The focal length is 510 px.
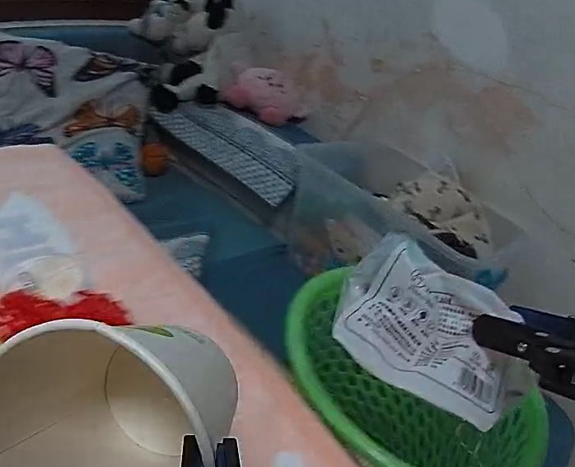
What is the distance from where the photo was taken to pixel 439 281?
28.8 cm

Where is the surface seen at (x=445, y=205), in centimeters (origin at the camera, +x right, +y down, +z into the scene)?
(29.6, -5.9, 92.1)

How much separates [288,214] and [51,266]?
30.94 inches

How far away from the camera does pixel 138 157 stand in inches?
48.76

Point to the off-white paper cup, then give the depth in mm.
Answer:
(99, 416), 157 mm

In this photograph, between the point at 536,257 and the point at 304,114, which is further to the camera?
the point at 304,114

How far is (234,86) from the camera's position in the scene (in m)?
1.299

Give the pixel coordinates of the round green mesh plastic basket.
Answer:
(418, 424)

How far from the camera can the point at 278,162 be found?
1.149 m

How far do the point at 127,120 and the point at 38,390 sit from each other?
123.0cm

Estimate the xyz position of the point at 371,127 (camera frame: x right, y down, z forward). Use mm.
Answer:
(207, -261, 1214)

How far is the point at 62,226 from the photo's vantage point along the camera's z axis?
17.94 inches

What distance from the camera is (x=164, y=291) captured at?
1.340ft

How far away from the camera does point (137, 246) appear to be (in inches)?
17.93

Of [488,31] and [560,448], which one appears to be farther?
[488,31]

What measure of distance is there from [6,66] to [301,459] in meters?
1.128

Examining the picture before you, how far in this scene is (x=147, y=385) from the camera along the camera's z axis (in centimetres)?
16.4

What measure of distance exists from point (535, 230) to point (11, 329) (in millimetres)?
971

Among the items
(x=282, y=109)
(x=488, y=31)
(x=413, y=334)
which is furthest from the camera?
(x=282, y=109)

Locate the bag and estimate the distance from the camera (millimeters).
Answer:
(427, 325), 275 millimeters
